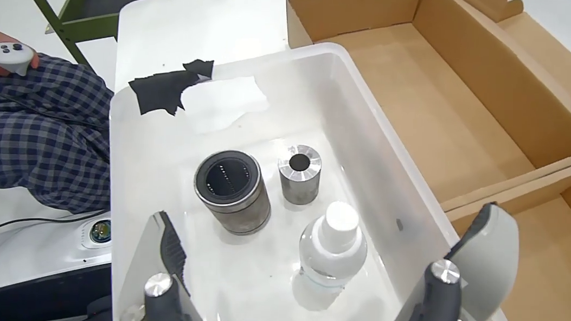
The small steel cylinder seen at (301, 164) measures 0.033 metres across.
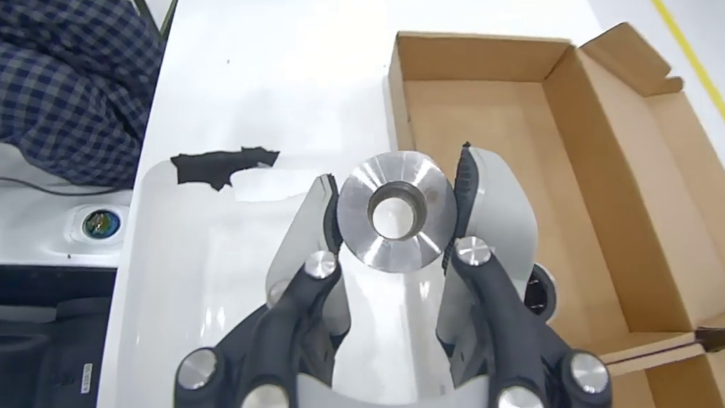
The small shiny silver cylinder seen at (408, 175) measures 0.038 metres across.
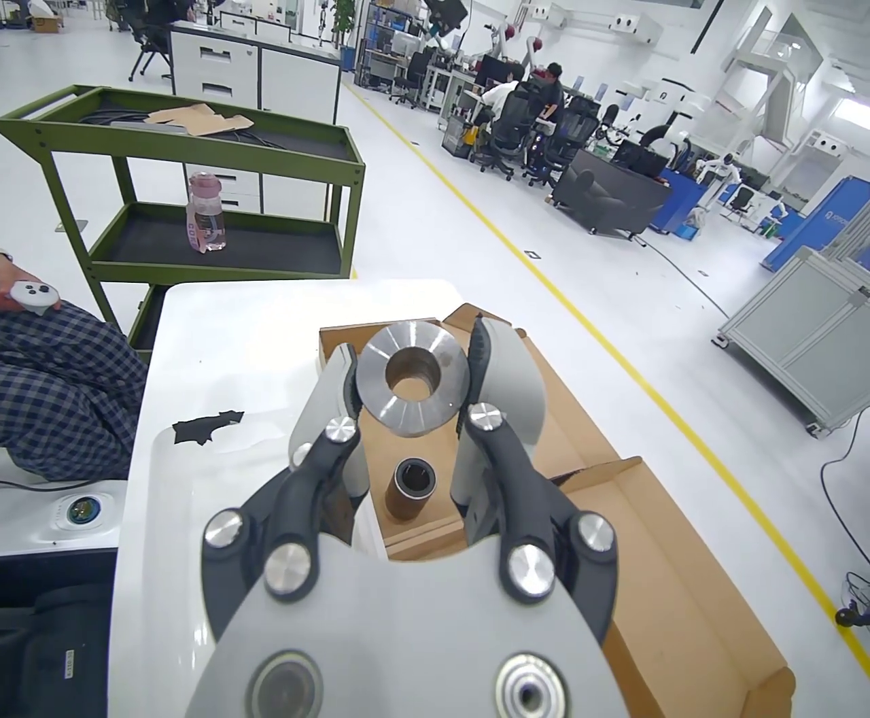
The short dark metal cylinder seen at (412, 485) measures 0.047 metres across.
